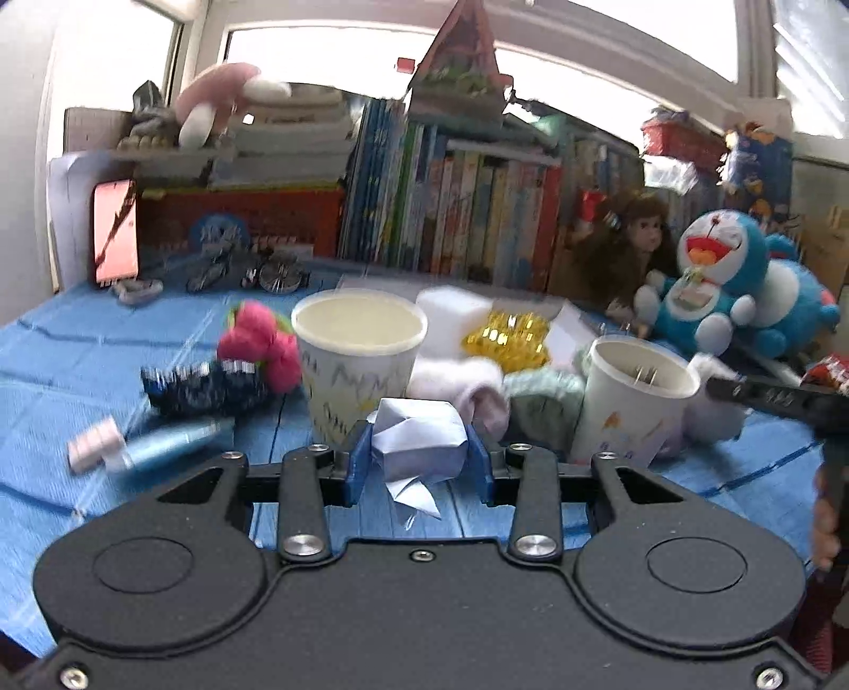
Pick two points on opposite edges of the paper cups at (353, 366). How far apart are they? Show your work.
Actual span ~ 6.4 cm
Endpoints: (302, 376), (416, 356)
Apparent span = sqrt((416 - 302)**2 + (376 - 356)**2) = 116 px
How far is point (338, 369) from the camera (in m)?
0.198
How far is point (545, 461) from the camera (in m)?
0.094
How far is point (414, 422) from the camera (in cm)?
13.5
